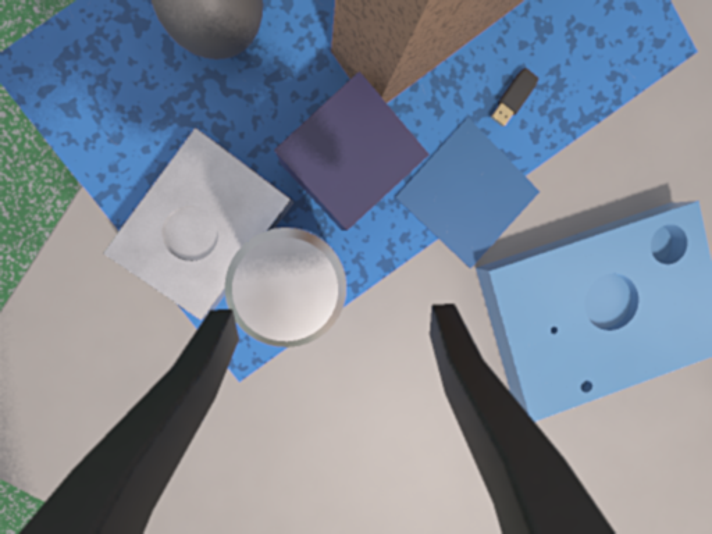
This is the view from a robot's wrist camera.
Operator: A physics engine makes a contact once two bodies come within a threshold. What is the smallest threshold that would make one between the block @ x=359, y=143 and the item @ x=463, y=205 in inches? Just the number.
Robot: 0.3
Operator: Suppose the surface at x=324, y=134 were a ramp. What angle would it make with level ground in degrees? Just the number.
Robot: 0
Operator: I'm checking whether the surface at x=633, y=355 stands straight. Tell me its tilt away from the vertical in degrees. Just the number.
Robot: 90
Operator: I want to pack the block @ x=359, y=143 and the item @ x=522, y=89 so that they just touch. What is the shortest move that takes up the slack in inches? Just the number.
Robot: 3.0
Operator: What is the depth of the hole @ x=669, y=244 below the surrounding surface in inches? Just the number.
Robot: 0.6
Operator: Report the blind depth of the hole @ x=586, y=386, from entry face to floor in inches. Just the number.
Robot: 0.3
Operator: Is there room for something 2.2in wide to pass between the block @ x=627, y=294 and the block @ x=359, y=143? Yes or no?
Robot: yes
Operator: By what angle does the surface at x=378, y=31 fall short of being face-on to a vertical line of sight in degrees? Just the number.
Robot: 90
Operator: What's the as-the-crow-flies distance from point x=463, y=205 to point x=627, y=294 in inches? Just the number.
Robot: 5.9
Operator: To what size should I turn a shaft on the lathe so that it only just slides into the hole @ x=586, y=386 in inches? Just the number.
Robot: 0.4
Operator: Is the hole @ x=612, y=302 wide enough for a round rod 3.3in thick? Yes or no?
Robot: no
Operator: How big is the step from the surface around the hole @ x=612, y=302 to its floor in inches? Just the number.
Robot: 0.3
